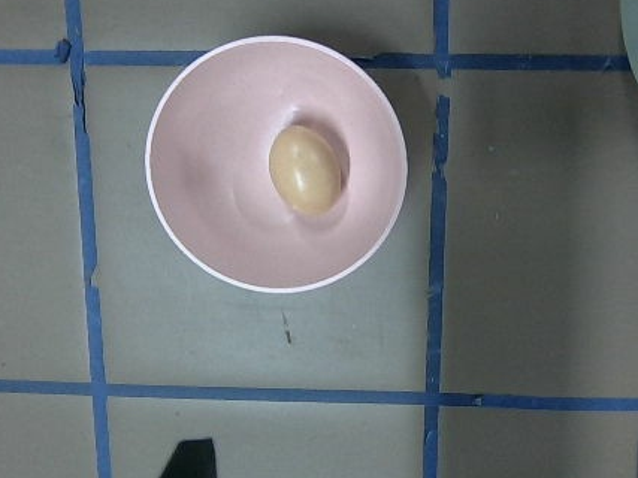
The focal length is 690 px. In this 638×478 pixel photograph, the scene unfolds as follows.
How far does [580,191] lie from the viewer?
44.7 cm

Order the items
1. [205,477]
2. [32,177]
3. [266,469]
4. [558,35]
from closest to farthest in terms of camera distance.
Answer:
[205,477]
[558,35]
[32,177]
[266,469]

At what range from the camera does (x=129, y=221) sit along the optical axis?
0.486 metres

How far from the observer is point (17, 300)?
1.670 ft

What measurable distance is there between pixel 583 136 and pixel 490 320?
0.139 meters

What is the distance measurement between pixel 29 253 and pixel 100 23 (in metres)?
0.167

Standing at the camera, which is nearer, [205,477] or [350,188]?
[205,477]

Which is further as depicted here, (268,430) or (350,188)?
(268,430)

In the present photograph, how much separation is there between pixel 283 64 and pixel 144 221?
15.4cm

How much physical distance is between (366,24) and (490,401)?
0.273m

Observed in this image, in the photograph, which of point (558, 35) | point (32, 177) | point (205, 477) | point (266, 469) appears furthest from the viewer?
point (266, 469)

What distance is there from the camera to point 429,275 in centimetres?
47.2

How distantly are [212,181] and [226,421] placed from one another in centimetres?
18.2

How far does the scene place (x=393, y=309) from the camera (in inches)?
18.94

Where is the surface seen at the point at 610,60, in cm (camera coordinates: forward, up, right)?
(42.4, 11.3, 18.5)

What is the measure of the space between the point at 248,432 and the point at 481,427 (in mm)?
168

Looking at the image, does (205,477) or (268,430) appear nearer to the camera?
(205,477)

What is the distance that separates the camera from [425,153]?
452 mm

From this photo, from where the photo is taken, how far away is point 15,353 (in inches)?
20.44

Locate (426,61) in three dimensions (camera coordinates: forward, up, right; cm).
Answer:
(43.8, 11.4, 6.9)

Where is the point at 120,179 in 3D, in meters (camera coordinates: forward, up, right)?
(0.480, 0.040, -0.134)

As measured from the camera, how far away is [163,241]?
48.7cm

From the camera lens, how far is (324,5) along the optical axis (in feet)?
1.432
